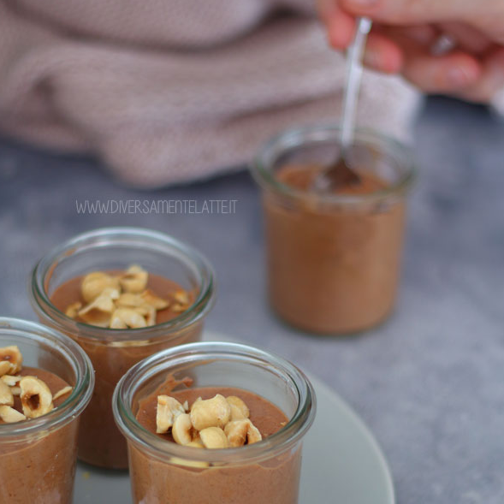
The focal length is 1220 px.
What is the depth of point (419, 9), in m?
0.518
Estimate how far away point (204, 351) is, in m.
0.422
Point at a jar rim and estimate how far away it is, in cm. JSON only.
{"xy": [213, 355], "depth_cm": 42.3}
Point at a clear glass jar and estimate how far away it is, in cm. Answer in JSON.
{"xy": [120, 340], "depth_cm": 42.2}
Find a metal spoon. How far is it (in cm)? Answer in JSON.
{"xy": [348, 115], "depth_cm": 56.9}
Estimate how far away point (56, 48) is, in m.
0.604
